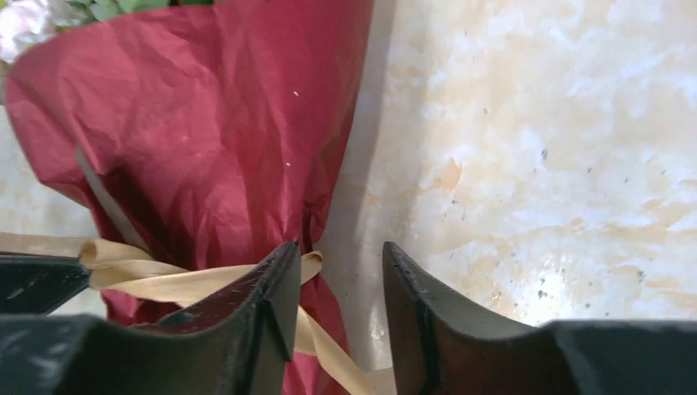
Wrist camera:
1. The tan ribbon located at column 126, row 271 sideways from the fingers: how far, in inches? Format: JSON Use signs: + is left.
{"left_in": 5.1}
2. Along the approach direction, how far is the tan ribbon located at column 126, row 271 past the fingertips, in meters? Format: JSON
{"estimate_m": 0.024}
